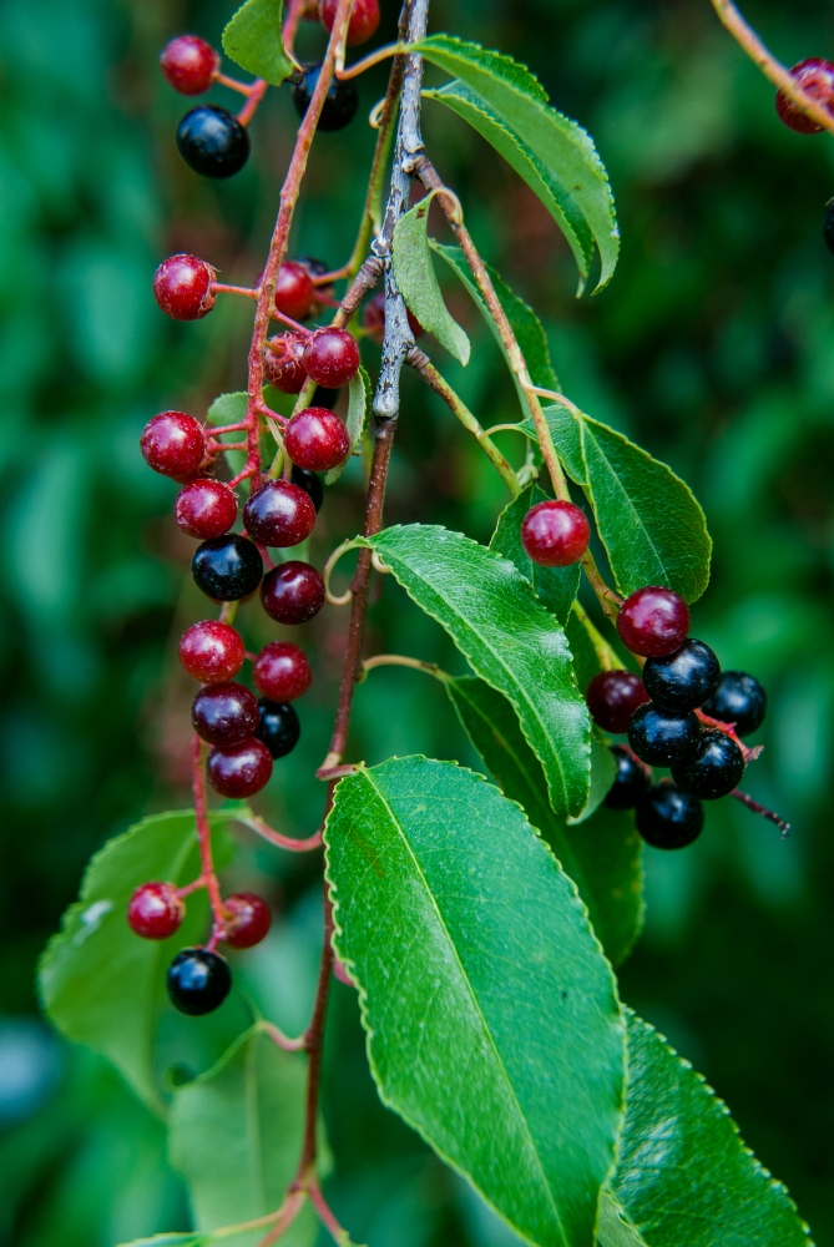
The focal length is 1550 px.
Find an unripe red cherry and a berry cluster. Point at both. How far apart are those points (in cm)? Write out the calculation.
Unripe red cherry: pixel (653, 622), depth ≈ 17.2 cm
Berry cluster: pixel (673, 718), depth ≈ 17.5 cm
Gap across the image ≈ 1.1 cm
Depth gap = 17.5 − 17.2 = 0.3 cm
Total distance = √(gap across the image² + depth gap²) = √(1.1² + 0.3²) = 1.1 cm
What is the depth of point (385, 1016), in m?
0.157
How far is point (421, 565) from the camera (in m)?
0.175
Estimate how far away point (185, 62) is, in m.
0.215
